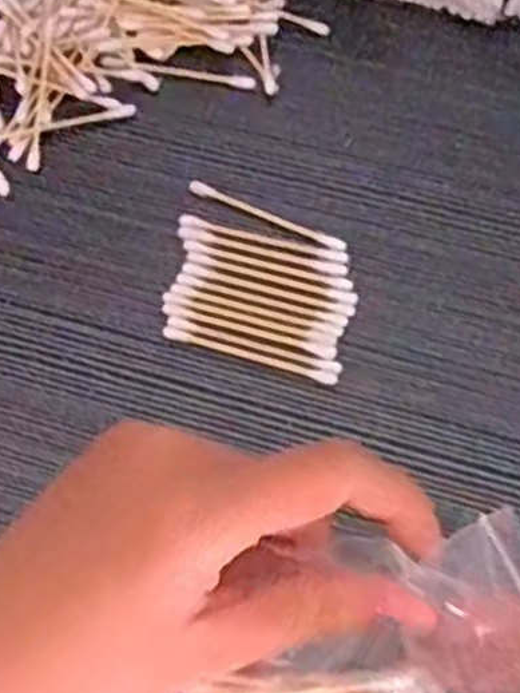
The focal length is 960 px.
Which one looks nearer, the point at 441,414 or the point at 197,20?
the point at 441,414

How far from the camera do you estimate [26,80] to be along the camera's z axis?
16.31 inches

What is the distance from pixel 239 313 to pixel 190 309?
0.066ft

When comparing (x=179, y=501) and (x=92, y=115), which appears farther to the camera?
(x=92, y=115)

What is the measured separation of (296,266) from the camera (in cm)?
39.5

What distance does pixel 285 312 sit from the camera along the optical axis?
38.7 cm

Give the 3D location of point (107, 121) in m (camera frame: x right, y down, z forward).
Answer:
(-0.068, -0.101, 0.421)

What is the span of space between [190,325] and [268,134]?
99 mm

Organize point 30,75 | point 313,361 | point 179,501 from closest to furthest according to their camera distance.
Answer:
point 179,501 → point 313,361 → point 30,75

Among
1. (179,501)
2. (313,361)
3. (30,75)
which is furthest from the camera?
(30,75)

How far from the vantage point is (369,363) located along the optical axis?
384mm

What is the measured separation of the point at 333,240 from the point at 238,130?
0.069 metres

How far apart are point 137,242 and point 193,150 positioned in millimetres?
52

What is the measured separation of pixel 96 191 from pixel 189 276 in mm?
58

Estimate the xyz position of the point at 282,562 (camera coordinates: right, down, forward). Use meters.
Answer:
(0.005, 0.055, 0.250)

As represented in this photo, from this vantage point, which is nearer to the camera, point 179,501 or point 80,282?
point 179,501

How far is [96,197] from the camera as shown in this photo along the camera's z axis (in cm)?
40.6

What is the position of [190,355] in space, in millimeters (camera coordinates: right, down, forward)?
(-28, 3, 380)

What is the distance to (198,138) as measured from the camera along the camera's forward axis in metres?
0.420

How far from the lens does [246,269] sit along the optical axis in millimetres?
395

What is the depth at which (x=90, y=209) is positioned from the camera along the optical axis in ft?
1.325

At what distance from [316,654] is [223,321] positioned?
161mm

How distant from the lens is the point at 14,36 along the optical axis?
0.423 m
